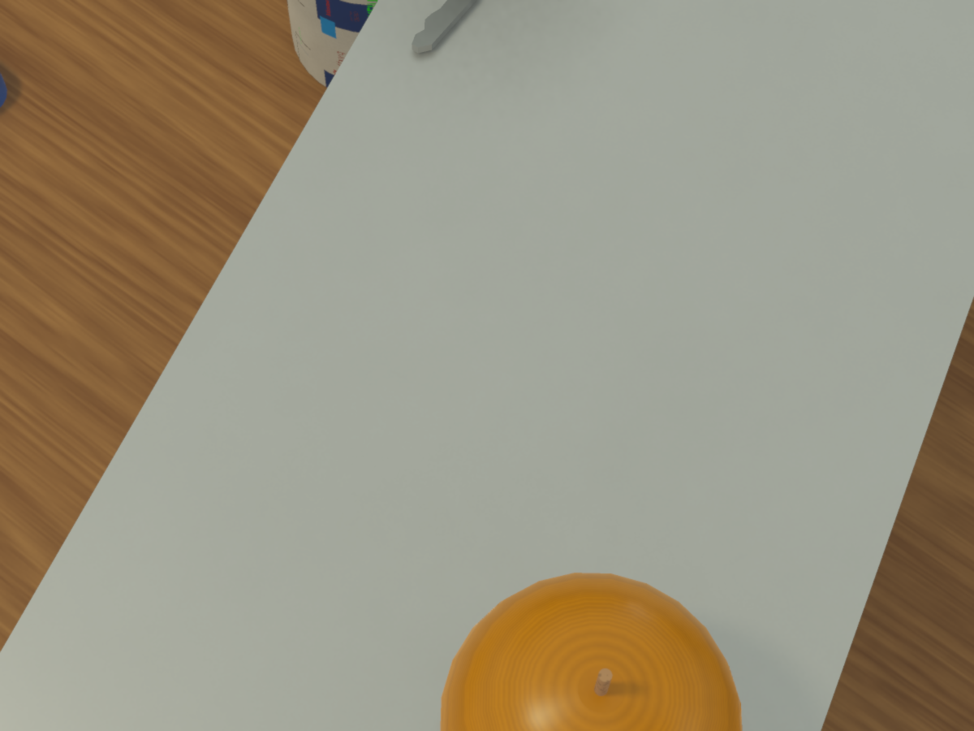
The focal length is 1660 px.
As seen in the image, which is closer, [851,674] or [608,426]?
[608,426]

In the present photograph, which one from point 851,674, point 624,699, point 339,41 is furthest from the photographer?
point 339,41

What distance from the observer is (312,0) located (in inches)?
24.87

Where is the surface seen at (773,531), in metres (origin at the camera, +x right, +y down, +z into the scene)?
(0.066, 0.038, 0.381)

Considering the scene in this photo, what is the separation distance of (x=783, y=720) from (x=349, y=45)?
1.208 feet

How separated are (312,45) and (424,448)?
1.032 feet

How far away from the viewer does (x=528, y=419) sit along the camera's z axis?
392 mm

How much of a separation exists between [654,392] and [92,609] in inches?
5.47

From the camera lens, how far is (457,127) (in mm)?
427

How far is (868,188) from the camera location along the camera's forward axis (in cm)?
42.1

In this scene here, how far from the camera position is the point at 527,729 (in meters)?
0.308

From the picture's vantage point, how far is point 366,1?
0.620 meters

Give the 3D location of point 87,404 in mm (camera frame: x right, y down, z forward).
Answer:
(-150, 15, 624)

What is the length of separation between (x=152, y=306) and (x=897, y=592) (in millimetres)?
299

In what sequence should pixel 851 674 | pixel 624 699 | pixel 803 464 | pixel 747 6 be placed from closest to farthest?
pixel 624 699, pixel 803 464, pixel 747 6, pixel 851 674

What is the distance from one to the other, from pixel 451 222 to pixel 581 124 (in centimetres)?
4.4

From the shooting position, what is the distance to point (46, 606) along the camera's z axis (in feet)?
1.217

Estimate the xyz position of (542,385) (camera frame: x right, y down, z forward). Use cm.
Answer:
(1.3, 0.5, 39.6)

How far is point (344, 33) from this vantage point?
0.641 m

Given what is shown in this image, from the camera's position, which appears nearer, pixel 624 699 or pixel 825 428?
pixel 624 699

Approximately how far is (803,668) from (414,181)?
153 millimetres

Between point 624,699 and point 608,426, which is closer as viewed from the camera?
point 624,699

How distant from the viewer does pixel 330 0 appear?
62.5 cm
